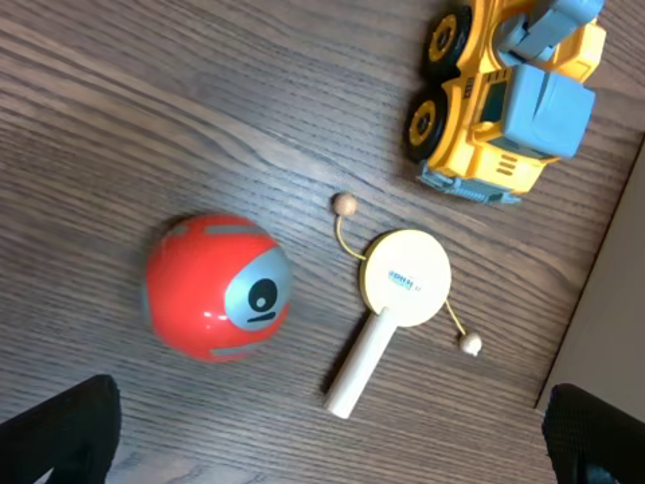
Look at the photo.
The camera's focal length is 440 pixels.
Estimate the distance from the fingertips to the red ball. The gap is 2.9 in.
how far is the yellow toy at pixel <499, 121> in front of gripper along the direction its pointing 4.3 in more.
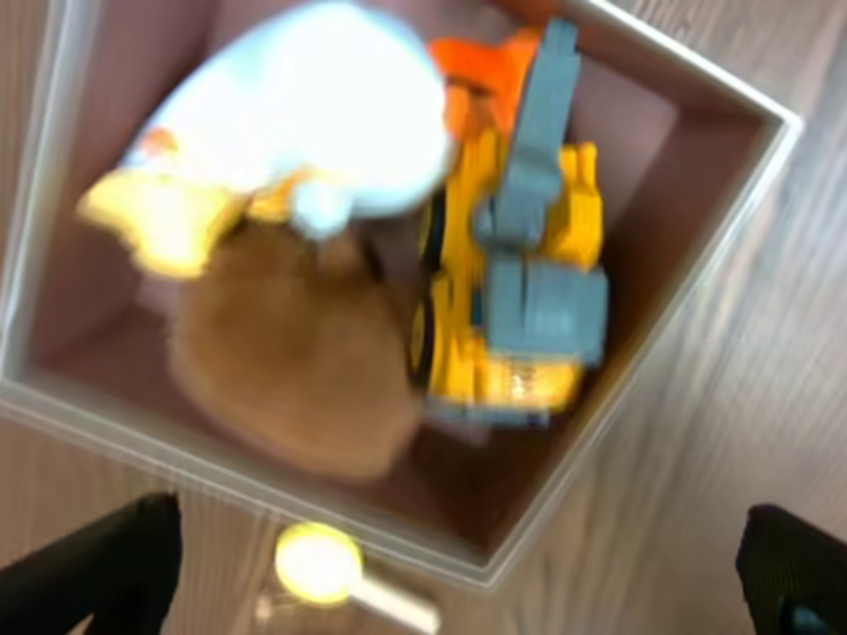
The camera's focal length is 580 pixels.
Estimate the distance from the fingertips to the brown plush. The gap is 5.2 in.
